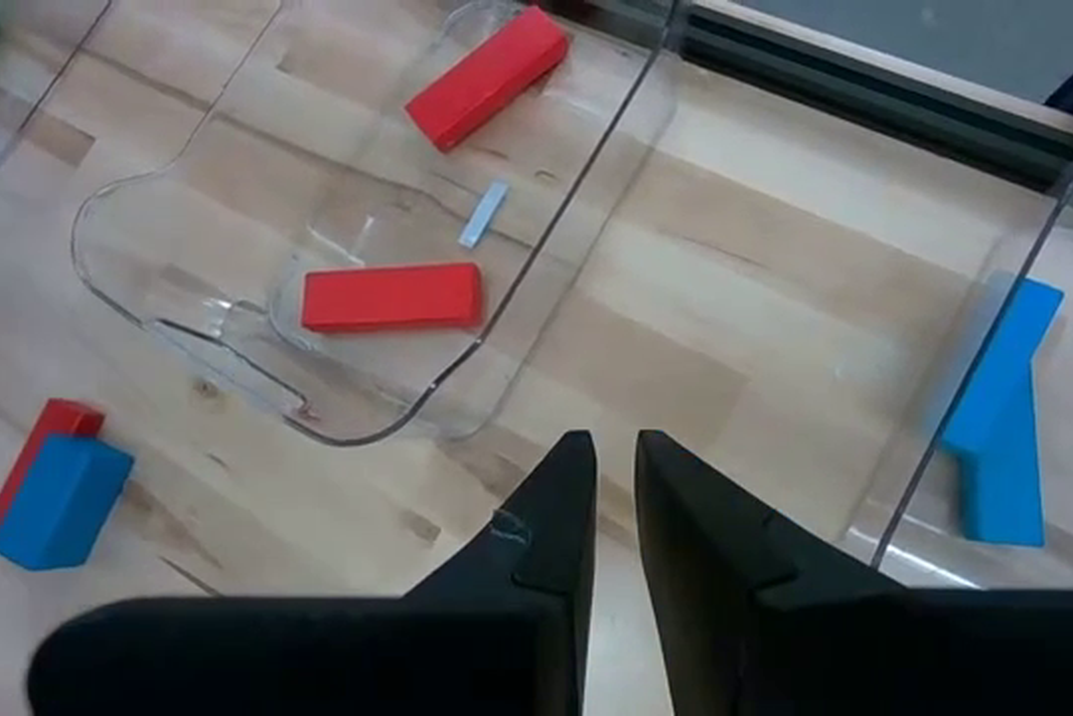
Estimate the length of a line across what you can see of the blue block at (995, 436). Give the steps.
Actual size ≈ 9.3 cm
Edges: (987, 541), (1006, 309)
Size in pixels = √((1006 - 987)² + (541 - 309)²) = 233 px
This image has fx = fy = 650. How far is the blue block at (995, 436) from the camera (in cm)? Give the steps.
Distance from the camera = focal length · actual size / size in pixels = 650 · 9.3 / 233 = 25.9 cm
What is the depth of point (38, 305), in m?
0.38
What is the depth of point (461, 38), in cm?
36.9
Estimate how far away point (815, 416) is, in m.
0.29
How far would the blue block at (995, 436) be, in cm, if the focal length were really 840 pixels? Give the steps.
Distance from the camera = focal length · actual size / size in pixels = 840 · 9.3 / 233 = 33.5 cm
